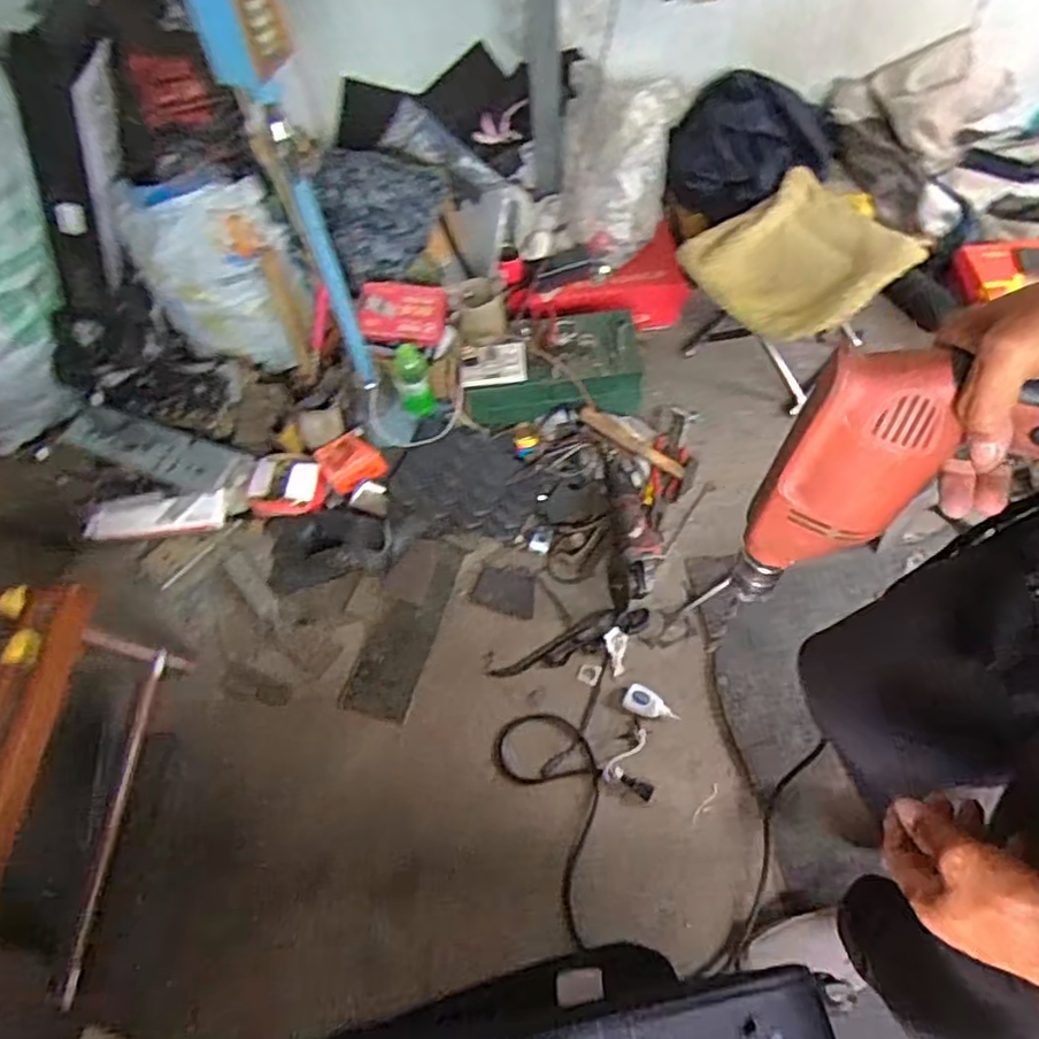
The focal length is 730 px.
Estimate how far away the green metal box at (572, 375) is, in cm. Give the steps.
Endpoints: (464, 390), (643, 371)
True span ≈ 34.9 cm
Apparent span = sqrt((643 - 464)^2 + (390 - 371)^2) = 180 px
Depth = focal length * true span / apparent span = 730 * 34.9 / 180 = 141.5 cm
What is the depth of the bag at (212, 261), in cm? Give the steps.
Endpoints: (175, 178), (279, 372)
True span ≈ 37.3 cm
Apparent span = sqrt((279 - 175)^2 + (372 - 178)^2) = 220 px
Depth = focal length * true span / apparent span = 730 * 37.3 / 220 = 123.8 cm
